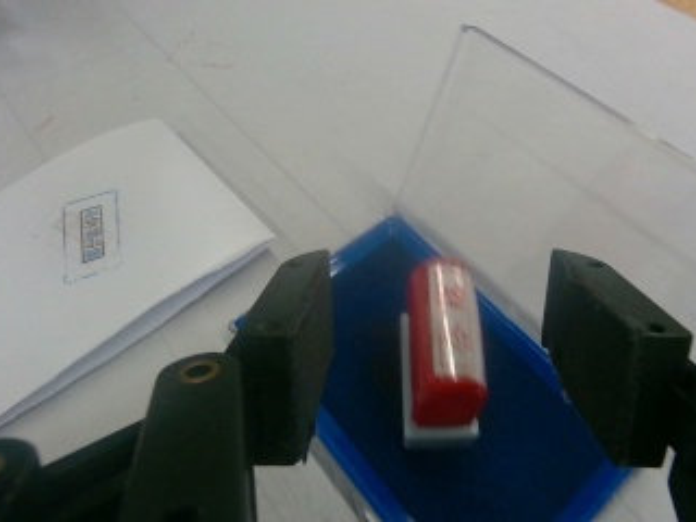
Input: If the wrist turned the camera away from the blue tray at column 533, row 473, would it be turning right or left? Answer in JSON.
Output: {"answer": "left"}
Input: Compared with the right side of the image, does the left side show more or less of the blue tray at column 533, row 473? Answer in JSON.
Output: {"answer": "less"}
